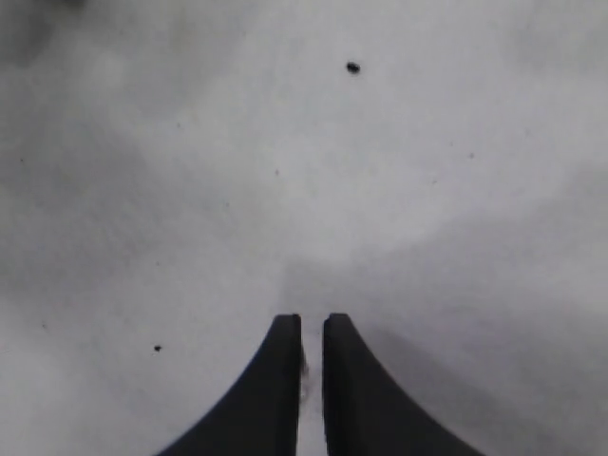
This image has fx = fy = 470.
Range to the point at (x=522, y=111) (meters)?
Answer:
That's 0.126 m.
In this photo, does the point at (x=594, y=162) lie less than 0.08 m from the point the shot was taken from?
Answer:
no
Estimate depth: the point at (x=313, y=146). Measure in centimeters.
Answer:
I'd say 13.9 cm.
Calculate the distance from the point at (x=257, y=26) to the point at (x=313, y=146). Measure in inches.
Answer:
approx 1.6 in
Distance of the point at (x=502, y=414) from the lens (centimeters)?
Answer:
It's about 13.2 cm away.
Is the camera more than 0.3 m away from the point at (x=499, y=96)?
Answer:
no
